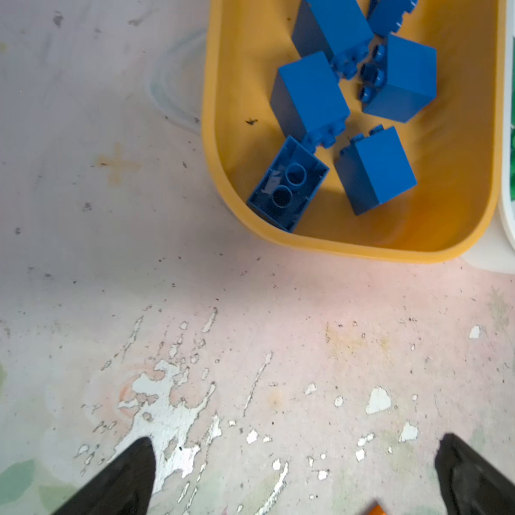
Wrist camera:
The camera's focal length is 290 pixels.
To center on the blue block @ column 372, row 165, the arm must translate right.
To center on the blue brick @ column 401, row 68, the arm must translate right.
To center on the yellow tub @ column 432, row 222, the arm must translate right.
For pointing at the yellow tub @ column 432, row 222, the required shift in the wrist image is up.
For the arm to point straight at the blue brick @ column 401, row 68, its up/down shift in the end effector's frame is 4.7 inches up.
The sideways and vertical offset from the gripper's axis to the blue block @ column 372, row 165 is 2.0 inches to the right and 2.6 inches up.
